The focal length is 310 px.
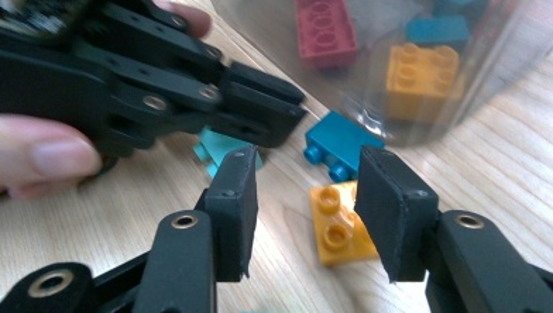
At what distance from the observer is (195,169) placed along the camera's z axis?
16.3 centimetres

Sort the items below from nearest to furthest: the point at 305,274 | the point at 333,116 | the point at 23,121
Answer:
the point at 23,121 → the point at 305,274 → the point at 333,116

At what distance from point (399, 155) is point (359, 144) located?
2.8cm

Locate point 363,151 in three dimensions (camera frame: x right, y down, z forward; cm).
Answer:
(2.6, -0.1, 9.0)

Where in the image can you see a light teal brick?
(220,145)

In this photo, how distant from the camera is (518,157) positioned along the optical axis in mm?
133

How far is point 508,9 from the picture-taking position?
0.08 meters

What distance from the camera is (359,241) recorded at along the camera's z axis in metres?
0.12

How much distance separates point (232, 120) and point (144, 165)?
0.07 meters

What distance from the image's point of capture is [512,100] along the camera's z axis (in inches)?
5.89

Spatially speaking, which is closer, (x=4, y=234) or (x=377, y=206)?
(x=377, y=206)

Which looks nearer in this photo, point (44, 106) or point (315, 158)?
point (44, 106)

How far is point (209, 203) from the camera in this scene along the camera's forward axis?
71 mm

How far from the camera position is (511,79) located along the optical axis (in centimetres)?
15.4

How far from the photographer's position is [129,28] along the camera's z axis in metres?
0.12

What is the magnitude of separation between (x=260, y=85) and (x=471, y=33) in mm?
82

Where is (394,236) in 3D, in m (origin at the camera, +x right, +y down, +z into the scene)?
(0.028, 0.019, 0.072)

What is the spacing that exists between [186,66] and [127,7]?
3.6 centimetres
